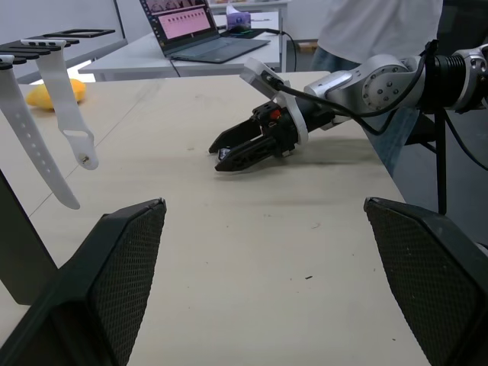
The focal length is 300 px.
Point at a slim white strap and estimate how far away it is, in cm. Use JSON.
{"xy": [51, 65], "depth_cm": 18.9}
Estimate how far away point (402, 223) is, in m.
0.081
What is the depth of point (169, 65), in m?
0.963
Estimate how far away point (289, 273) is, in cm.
23.9
